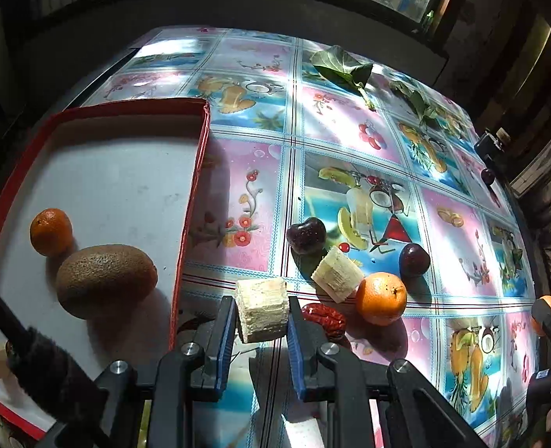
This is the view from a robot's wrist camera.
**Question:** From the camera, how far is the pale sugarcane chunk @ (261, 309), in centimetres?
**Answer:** 10.0

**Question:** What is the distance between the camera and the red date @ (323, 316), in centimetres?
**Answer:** 13.1

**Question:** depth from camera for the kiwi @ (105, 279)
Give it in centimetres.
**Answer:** 9.5

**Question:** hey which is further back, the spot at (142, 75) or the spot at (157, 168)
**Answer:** spot at (142, 75)

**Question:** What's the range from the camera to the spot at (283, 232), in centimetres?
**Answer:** 17.5

